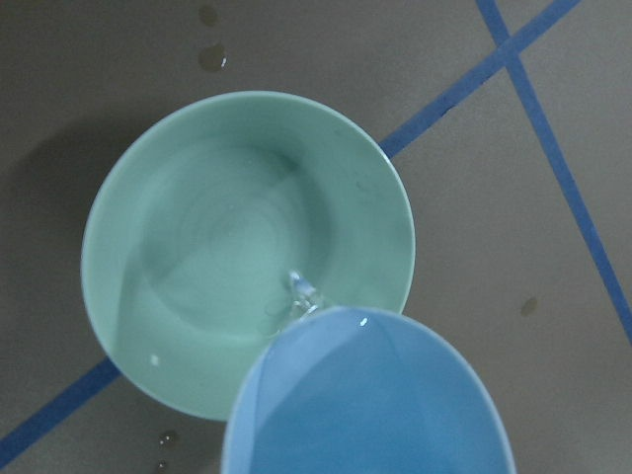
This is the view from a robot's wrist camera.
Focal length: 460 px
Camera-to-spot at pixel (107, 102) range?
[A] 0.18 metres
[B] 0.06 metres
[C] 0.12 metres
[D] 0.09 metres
[A] 0.18 metres
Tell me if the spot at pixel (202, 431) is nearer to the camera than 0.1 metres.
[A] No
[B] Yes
[A] No
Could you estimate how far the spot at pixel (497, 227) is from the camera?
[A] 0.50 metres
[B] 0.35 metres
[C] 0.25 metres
[C] 0.25 metres
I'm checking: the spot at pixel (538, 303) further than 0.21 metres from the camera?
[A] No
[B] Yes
[B] Yes
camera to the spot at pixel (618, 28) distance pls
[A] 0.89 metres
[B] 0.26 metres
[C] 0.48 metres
[B] 0.26 metres
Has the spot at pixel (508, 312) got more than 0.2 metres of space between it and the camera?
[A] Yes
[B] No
[A] Yes
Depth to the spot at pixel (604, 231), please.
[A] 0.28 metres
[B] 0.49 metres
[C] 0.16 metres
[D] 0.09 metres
[A] 0.28 metres
